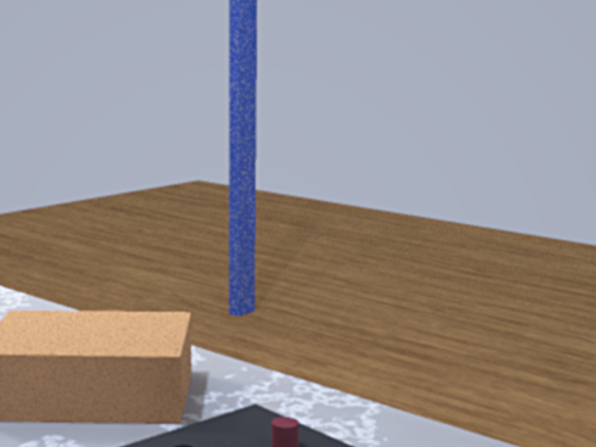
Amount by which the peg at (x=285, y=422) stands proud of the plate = 0.023 metres
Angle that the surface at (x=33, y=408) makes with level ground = 90 deg
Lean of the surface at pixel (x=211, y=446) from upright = 90 deg
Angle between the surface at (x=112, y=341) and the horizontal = 0 deg
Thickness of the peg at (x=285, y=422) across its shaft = 0.024 metres
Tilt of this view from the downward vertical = 78 deg
